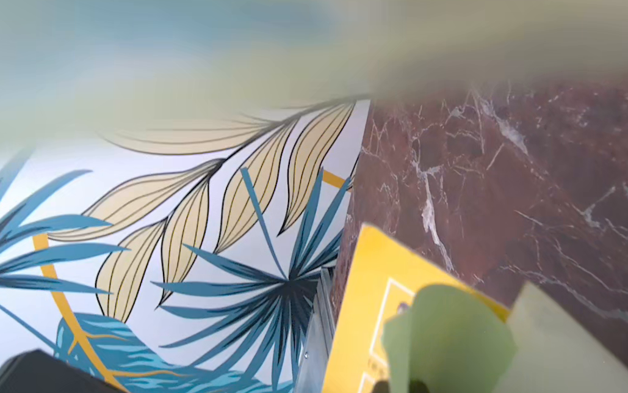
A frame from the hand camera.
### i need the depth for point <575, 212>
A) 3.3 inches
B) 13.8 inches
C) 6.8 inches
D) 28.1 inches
C) 6.8 inches

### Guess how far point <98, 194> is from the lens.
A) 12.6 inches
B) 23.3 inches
B) 23.3 inches

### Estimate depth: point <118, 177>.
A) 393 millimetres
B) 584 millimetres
B) 584 millimetres

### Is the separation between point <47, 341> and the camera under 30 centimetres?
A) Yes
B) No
B) No

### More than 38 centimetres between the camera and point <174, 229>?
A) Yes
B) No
A) Yes

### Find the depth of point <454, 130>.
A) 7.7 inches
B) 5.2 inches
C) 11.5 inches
C) 11.5 inches

